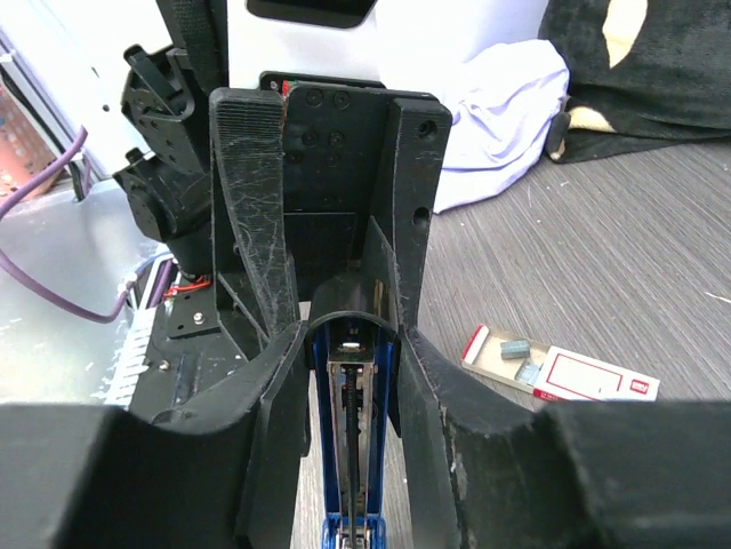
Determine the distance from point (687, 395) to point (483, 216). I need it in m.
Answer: 0.236
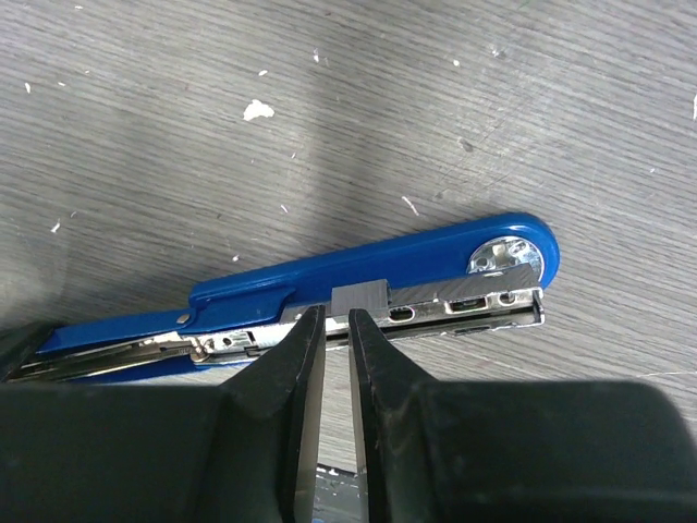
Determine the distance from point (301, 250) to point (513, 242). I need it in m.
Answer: 0.083
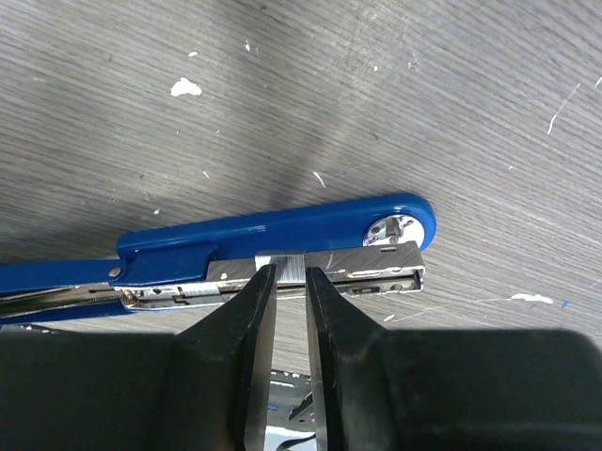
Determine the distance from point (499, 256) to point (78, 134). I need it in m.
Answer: 0.213
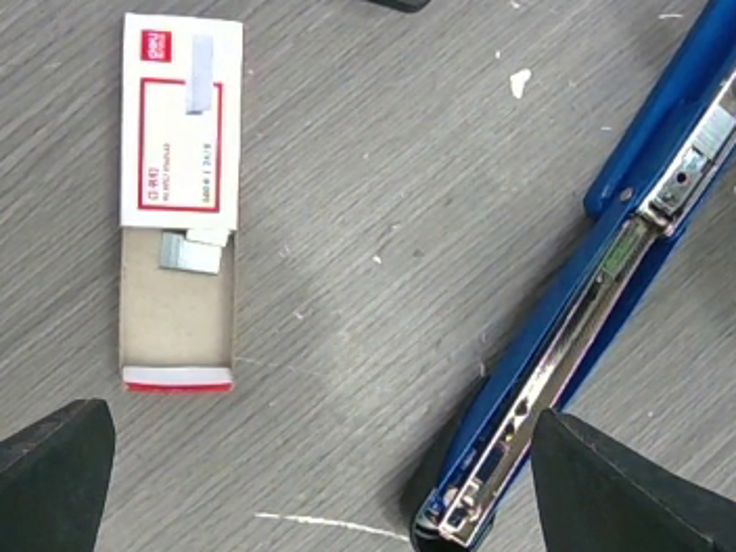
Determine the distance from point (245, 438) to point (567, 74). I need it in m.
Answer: 0.178
